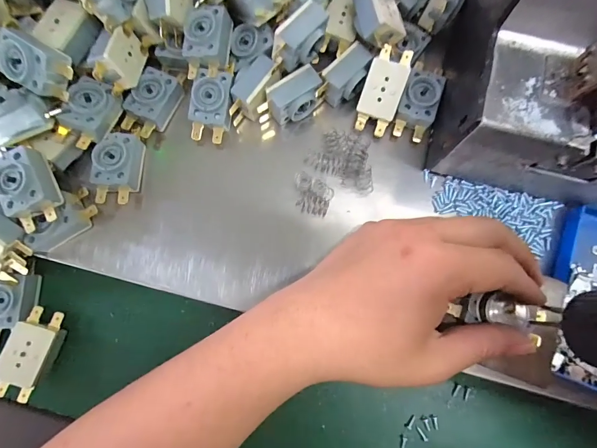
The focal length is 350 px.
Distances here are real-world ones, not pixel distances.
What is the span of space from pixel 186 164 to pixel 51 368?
0.546 ft

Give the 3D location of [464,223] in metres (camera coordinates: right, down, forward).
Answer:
(0.089, 0.000, 0.189)

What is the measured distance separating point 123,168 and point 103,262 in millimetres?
66

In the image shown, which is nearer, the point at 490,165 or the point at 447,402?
the point at 490,165

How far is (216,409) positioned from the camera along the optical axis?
17.3cm

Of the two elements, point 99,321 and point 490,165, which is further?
point 99,321

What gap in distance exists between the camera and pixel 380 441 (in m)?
0.239

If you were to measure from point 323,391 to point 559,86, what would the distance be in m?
0.229

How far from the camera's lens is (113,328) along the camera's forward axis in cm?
25.7

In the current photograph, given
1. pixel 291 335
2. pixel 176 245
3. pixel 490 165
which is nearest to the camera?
pixel 291 335

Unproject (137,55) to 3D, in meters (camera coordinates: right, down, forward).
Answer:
(-0.112, -0.117, 0.246)

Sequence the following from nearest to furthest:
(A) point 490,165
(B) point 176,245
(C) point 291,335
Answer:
(C) point 291,335, (A) point 490,165, (B) point 176,245

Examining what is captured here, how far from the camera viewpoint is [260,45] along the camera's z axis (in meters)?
0.247

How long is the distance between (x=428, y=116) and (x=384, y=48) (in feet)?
0.184

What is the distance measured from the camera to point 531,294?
187mm

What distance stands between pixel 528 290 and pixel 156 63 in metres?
0.285

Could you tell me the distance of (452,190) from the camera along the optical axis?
9.90 inches

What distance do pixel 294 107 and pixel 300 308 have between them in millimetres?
140

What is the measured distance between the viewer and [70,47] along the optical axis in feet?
0.747

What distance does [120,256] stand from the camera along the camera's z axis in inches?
9.53

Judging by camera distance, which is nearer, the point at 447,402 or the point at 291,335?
the point at 291,335

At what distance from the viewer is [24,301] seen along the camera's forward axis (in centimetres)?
24.6

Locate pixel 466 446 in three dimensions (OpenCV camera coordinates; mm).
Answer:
(114, 151, 239)
